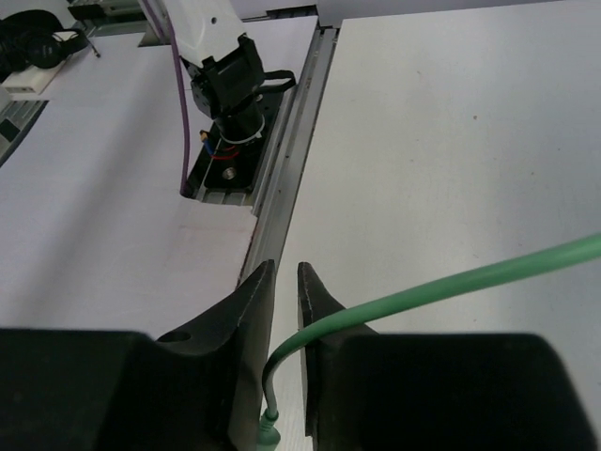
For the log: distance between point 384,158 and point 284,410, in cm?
30.7 cm

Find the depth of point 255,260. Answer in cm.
42.4 cm

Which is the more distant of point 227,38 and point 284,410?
point 227,38

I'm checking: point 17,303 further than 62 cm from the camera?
no

